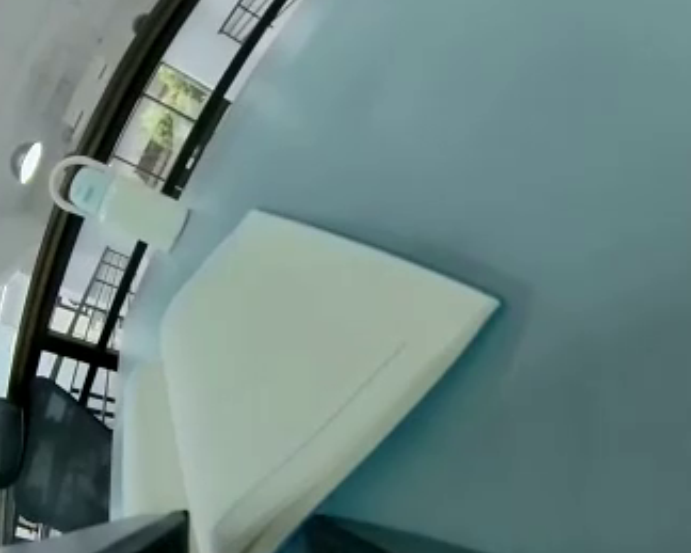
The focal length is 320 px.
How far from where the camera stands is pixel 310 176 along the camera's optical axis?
0.696ft

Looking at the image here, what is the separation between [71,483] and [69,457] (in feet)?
0.29

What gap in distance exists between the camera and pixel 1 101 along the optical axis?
2.68 m

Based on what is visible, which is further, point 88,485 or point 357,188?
point 88,485

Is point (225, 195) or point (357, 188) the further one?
point (225, 195)

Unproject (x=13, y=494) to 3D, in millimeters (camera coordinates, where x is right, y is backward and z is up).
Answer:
(-945, -462, -605)

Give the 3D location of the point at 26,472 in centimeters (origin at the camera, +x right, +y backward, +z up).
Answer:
(-85.2, -47.9, -50.8)

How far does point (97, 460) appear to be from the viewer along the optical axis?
0.53 meters

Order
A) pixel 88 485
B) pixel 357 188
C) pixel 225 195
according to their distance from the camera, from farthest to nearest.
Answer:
1. pixel 88 485
2. pixel 225 195
3. pixel 357 188

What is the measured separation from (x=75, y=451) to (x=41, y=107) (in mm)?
5946

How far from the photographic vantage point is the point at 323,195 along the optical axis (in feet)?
0.62

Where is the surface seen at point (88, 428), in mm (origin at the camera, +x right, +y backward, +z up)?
(-590, -530, -338)

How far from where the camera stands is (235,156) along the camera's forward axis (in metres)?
0.39

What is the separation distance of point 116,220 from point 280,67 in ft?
1.06

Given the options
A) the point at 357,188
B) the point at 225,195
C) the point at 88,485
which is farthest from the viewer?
the point at 88,485

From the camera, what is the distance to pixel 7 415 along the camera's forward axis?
1.483 ft

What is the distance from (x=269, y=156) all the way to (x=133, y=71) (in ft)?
1.99

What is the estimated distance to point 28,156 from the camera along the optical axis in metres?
2.39

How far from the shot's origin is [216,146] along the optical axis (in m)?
0.54

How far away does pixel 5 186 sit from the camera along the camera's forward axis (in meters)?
3.42

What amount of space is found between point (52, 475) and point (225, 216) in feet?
2.85

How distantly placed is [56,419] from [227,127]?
0.77m
